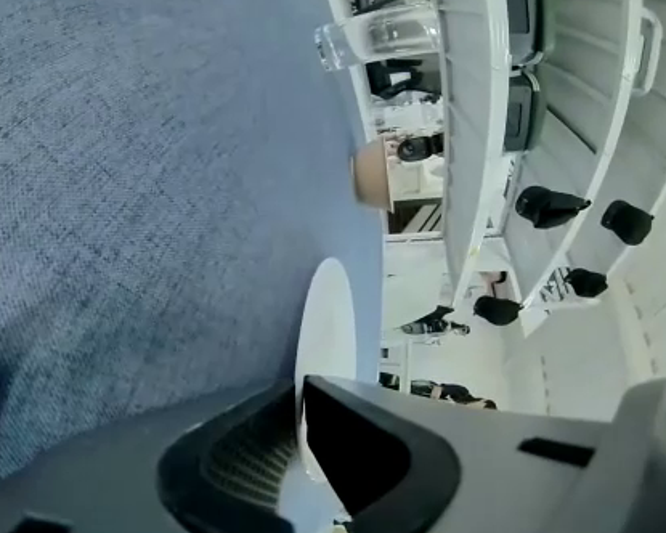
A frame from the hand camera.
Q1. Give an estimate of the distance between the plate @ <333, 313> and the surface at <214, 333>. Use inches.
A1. 4.8 in

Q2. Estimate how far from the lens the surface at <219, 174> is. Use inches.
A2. 3.1 in

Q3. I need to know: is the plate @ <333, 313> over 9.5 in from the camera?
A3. No

